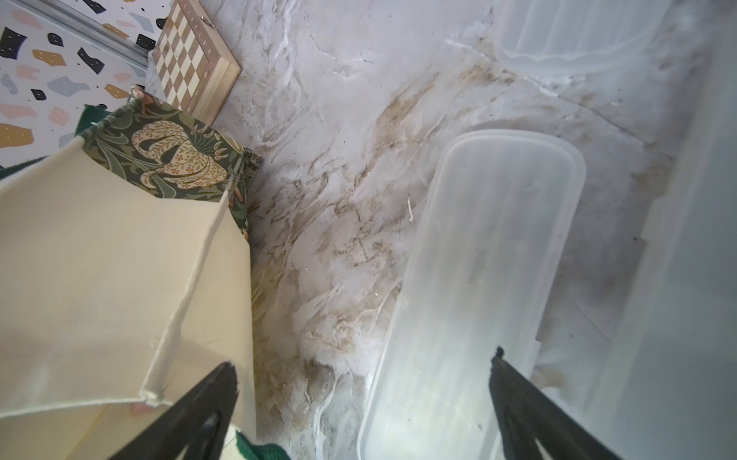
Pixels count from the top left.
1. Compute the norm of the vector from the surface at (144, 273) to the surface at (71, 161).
Close to 9.3 cm.
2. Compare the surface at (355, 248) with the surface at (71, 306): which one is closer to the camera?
The surface at (71, 306) is the nearer one.
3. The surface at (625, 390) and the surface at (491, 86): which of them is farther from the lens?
The surface at (491, 86) is further.
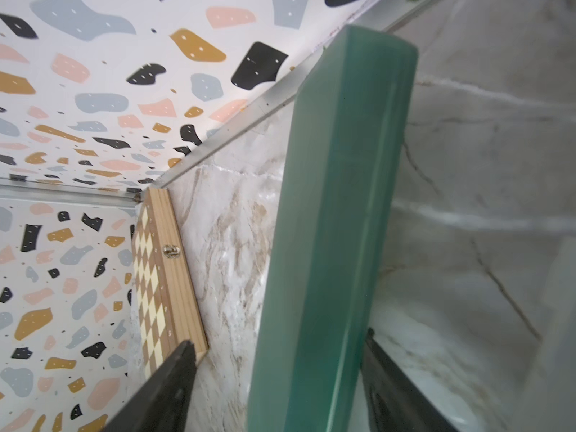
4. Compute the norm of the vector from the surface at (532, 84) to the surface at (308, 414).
Close to 13.8 cm.
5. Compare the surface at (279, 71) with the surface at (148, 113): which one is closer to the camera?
The surface at (279, 71) is the nearer one.
